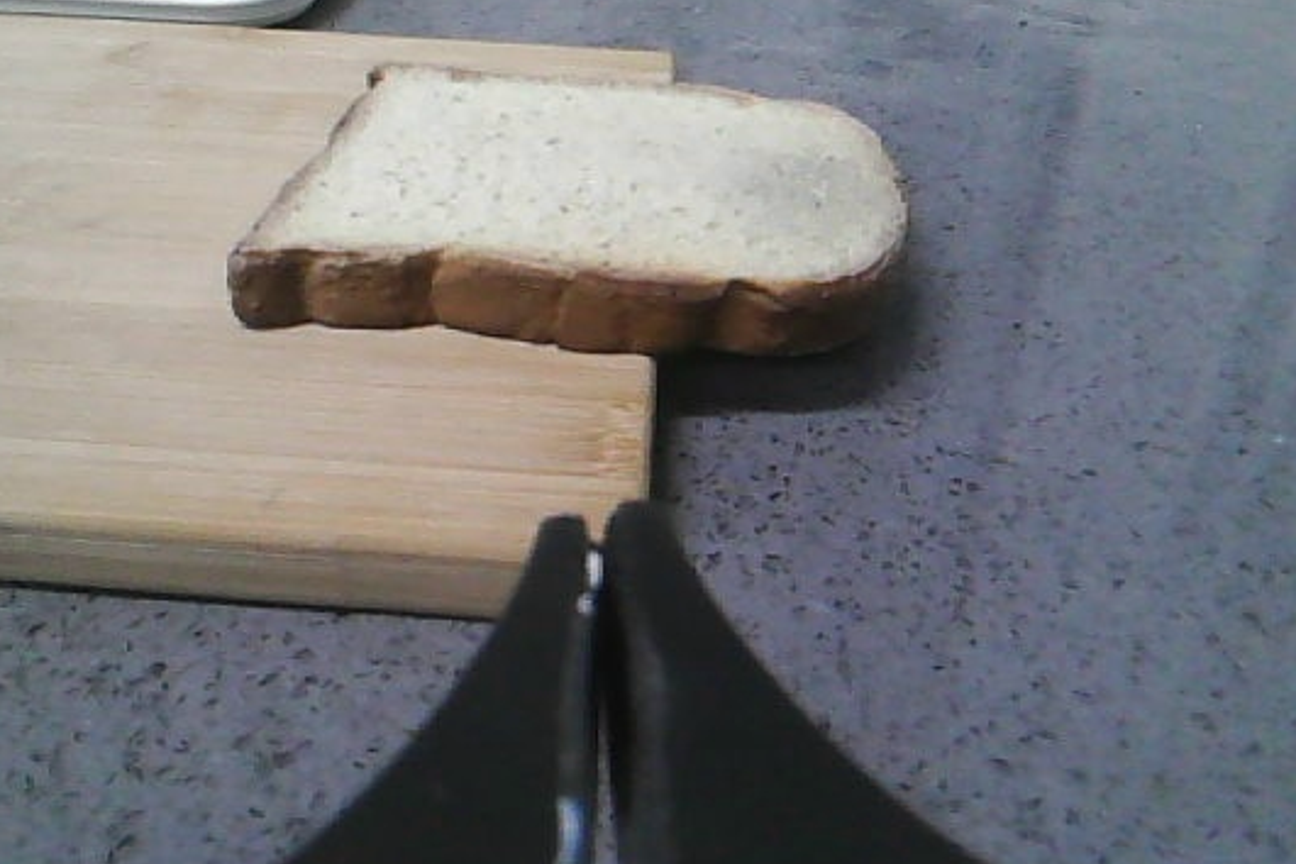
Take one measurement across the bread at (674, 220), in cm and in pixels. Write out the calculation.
True size ≈ 13.6 cm
Opposite edges: (279, 193), (902, 236)
Size in the image = √((902 - 279)² + (236 - 193)²) = 624 px
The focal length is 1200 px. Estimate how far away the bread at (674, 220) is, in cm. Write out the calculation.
Distance from the camera = focal length × true size / size in the image = 1200 × 13.6 / 624 = 26.2 cm
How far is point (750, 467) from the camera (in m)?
0.24
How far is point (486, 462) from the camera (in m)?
0.21
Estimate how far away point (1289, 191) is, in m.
0.35
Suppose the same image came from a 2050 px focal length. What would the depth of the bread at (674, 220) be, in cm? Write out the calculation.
Distance from the camera = focal length × true size / size in the image = 2050 × 13.6 / 624 = 44.7 cm
